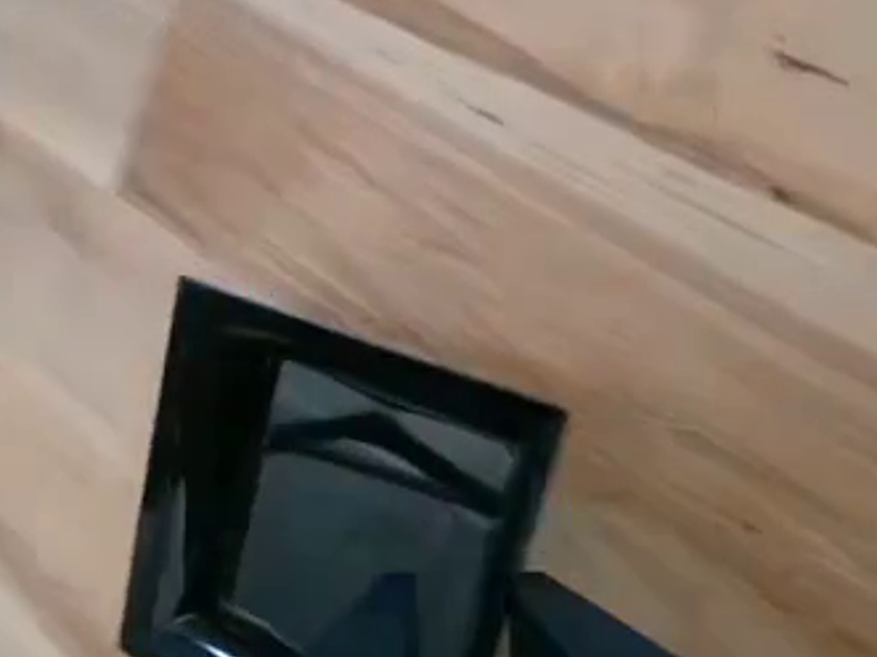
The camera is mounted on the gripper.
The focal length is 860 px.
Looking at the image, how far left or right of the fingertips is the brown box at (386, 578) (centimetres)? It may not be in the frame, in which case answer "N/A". N/A
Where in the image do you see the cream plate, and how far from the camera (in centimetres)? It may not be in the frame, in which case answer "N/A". N/A
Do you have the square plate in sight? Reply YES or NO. YES.
